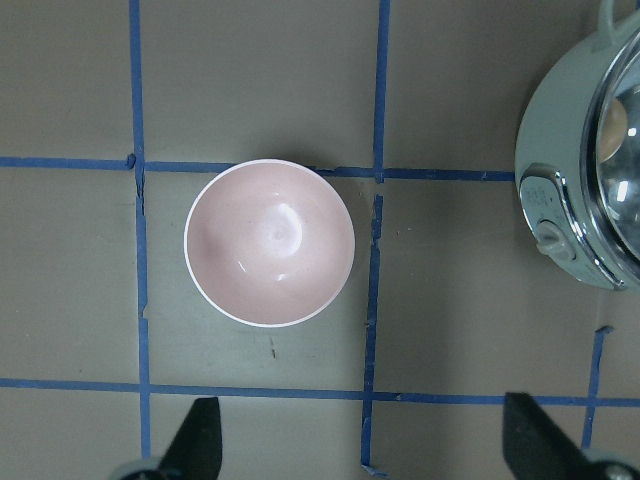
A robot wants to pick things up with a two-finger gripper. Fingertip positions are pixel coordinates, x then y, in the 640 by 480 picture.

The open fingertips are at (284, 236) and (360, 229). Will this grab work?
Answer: Yes

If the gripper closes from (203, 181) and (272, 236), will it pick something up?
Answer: Yes

